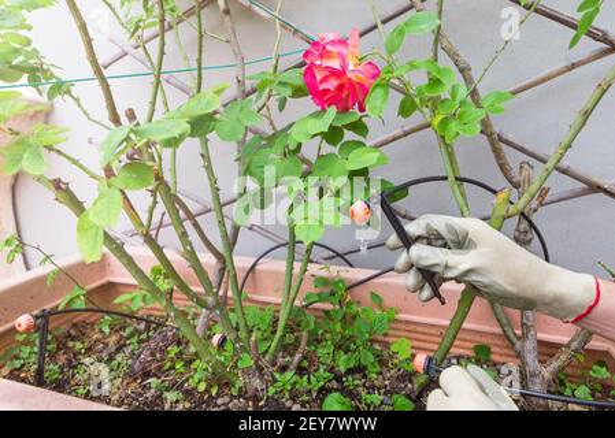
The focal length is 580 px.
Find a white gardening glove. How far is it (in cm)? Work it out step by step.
Position in the image: (491, 267)
Opposite edges: (392, 237), (592, 300)
Span in pixels = sqrt((592 - 392)^2 + (300 - 237)^2) = 210 px
Physical span: about 21.7 cm
Distance from the camera = focal length * physical span / span in pixels = 580 * 21.7 / 210 = 59.9 cm
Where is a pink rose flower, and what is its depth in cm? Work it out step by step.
Position in the image: (339, 73)
Opposite edges: (322, 34), (354, 108)
Span in pixels = sqrt((354 - 322)^2 + (108 - 34)^2) = 81 px
Physical span: about 7.8 cm
Distance from the camera = focal length * physical span / span in pixels = 580 * 7.8 / 81 = 55.9 cm
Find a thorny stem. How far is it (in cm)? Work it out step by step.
Position in the image: (225, 242)
Opposite edges: (203, 138), (247, 346)
Span in pixels = sqrt((247 - 203)^2 + (346 - 138)^2) = 213 px
Physical span: about 25.6 cm
Distance from the camera = focal length * physical span / span in pixels = 580 * 25.6 / 213 = 69.7 cm
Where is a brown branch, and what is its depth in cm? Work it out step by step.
Position in the image: (528, 315)
Opposite edges: (522, 162), (536, 408)
Span in pixels = sqrt((536 - 522)^2 + (408 - 162)^2) = 246 px
Physical span: about 28.8 cm
Distance from the camera = focal length * physical span / span in pixels = 580 * 28.8 / 246 = 67.9 cm
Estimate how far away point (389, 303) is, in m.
0.799
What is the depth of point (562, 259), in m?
0.863
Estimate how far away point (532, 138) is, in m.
0.822
